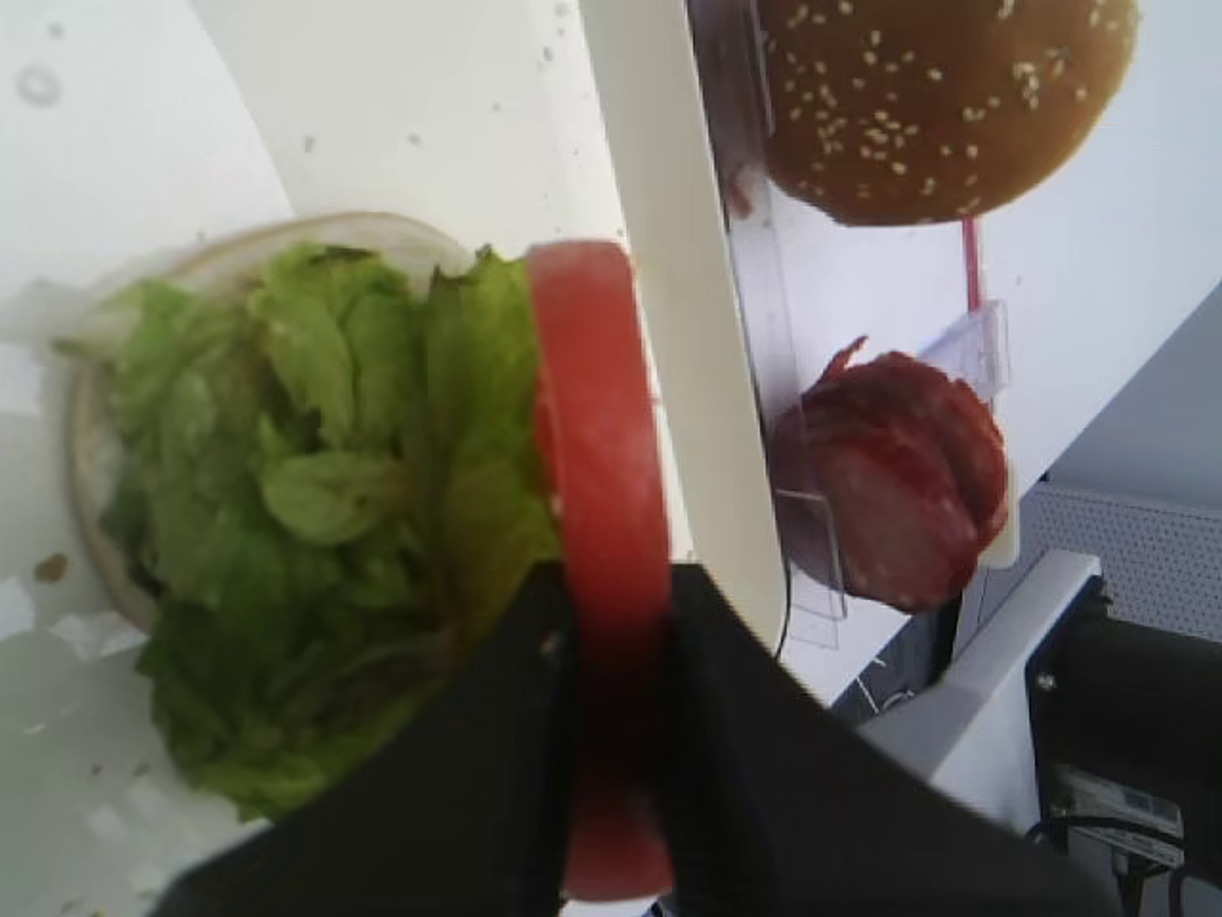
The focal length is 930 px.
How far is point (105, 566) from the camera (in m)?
0.149
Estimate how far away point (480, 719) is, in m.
0.080
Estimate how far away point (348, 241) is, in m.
0.166
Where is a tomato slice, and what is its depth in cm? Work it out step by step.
Pixel: (596, 434)
Endpoints: (568, 572), (669, 565)
Size in the image = sqrt((669 - 568)^2 + (572 - 565)^2) = 101 px
Actual size: about 1.1 cm
Distance = focal length * actual size / size in the image = 930 * 1.1 / 101 = 10.1 cm
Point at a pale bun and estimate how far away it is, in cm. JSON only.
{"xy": [923, 109], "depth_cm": 20.0}
